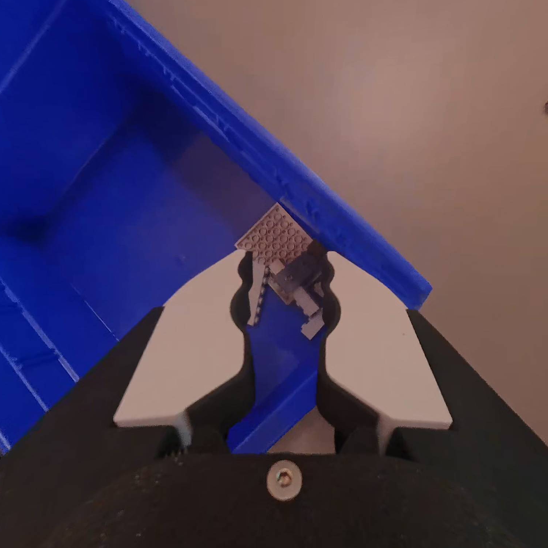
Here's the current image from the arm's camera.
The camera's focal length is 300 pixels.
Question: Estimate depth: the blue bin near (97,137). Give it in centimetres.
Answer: approximately 26.8 cm

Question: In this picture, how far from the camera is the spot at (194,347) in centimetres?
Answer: approximately 7.9 cm

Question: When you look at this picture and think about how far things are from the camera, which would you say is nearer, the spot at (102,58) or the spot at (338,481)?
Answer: the spot at (338,481)

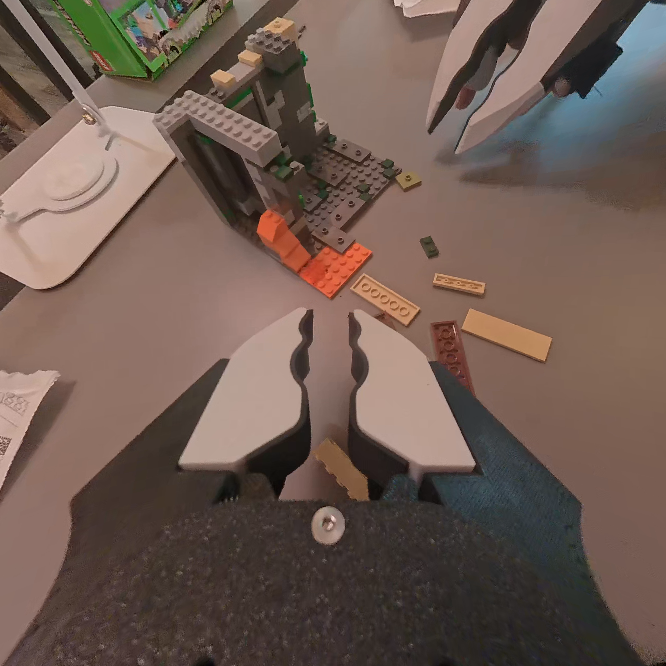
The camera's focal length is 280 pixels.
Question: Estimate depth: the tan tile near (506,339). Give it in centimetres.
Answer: approximately 17.0 cm

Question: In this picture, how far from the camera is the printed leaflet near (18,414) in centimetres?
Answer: approximately 18.6 cm

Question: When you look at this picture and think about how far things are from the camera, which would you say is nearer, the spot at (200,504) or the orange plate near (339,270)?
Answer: the spot at (200,504)

